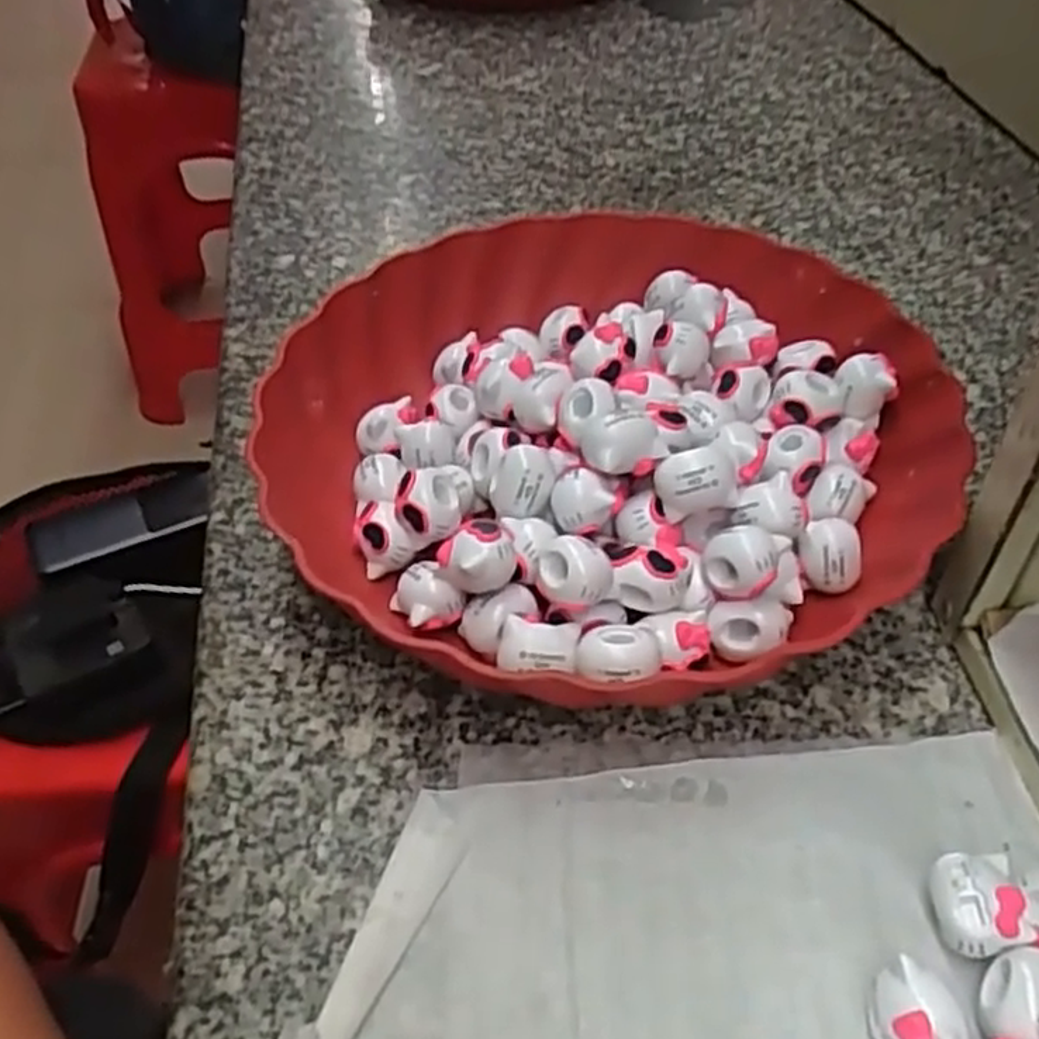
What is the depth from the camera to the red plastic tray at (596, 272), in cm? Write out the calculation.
Edge pixels: (247, 456), (973, 456)
Actual size across the view ≈ 27.1 cm
Size in the image = 973 - 247 = 726 px
Focal length ≈ 980 px
Depth = focal length * actual size / size in the image = 980 * 27.1 / 726 = 36.6 cm
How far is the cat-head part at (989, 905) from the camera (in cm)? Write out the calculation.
Edge pixels: (957, 851), (988, 958)
Actual size across the view ≈ 2.9 cm
Size in the image = sqrt((988 - 957)^2 + (958 - 851)^2) = 111 px
Depth = focal length * actual size / size in the image = 980 * 2.9 / 111 = 25.6 cm
